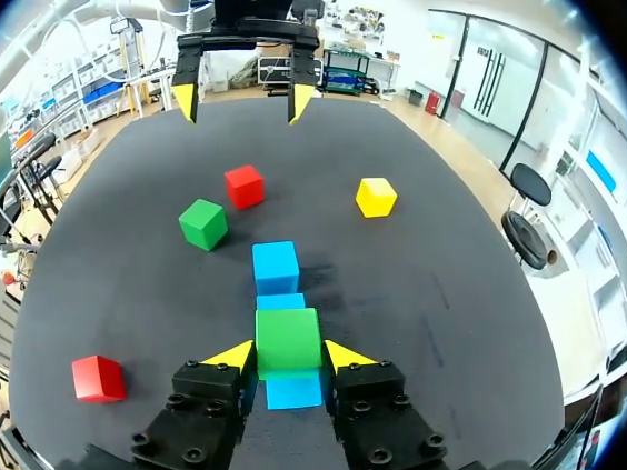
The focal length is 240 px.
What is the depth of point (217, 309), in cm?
17.0
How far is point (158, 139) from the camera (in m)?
0.34
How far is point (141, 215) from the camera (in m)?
0.22
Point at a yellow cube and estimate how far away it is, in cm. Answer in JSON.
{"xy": [375, 199], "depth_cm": 22.1}
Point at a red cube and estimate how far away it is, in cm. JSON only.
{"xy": [244, 182], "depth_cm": 21.4}
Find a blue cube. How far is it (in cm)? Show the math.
Pixel: (276, 271)
Edge pixels: (253, 270), (298, 266)
Span in the image = √((298 − 253)² + (270 − 266)²) = 45 px
True span ≈ 3.0 cm
Distance from the camera = focal length × true span ÷ span in the image = 240 × 3.0 ÷ 45 = 16.0 cm
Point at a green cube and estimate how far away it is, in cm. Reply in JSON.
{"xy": [202, 222], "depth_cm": 18.2}
